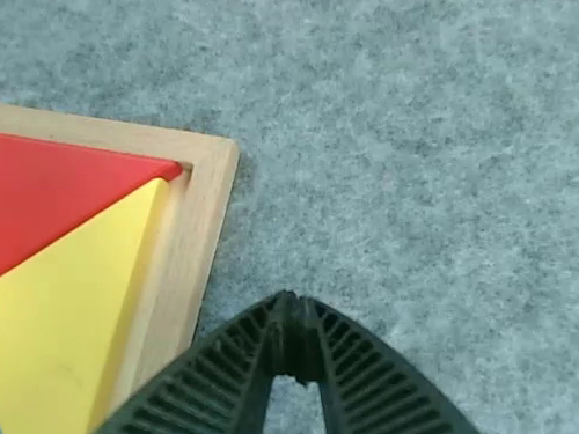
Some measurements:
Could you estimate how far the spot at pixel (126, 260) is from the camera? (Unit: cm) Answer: Close to 14.8 cm.
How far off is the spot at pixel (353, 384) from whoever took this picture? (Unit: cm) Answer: 9.5 cm from the camera.
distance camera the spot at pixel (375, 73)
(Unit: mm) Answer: I'd say 161 mm.
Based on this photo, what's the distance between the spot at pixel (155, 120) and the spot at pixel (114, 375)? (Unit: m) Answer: It comes to 0.077 m.
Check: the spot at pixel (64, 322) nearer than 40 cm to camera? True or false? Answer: true
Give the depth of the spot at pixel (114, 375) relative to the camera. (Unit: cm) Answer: About 14.2 cm.
